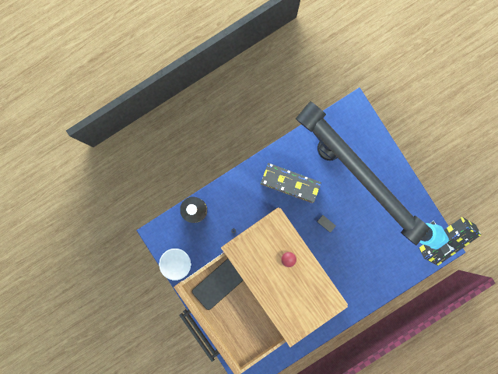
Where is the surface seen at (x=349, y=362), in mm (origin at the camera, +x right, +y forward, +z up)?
(304, 5418, -530)

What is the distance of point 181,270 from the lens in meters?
5.413

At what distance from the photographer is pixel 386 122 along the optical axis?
6.116 m

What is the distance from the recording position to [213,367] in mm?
6101

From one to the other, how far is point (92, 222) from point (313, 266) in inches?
52.25

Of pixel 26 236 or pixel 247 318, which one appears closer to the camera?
pixel 247 318

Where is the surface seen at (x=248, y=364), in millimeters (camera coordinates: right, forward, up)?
(-1, 5042, -497)

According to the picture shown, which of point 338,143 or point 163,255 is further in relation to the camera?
point 163,255

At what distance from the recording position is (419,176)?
6113mm

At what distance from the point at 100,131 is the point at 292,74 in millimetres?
761

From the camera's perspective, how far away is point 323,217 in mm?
5382

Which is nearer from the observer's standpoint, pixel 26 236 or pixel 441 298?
pixel 441 298

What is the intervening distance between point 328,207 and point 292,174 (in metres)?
0.258

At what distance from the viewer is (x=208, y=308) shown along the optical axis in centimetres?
511.9

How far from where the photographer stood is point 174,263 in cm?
541.5

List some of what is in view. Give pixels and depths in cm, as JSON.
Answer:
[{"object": "phone", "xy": [217, 285], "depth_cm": 512.0}, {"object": "bowl", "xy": [174, 264], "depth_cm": 541.5}]

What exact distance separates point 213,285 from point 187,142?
109.1 cm

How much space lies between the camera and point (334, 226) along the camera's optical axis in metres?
5.382
